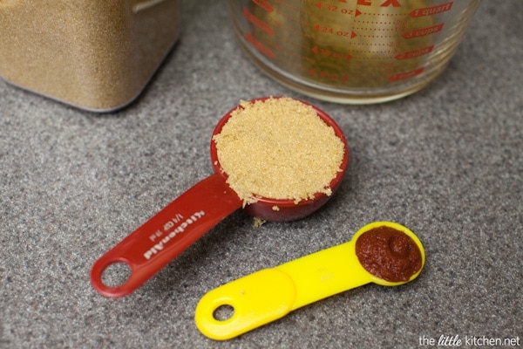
The true width of the brown sugar seen at [279, 150] is 6 cm.
From the lens, the brown sugar seen at [279, 150] is about 42 cm away.
The real-world width of the red-brown paste in spoon seen at [388, 254] is close to 3 cm.
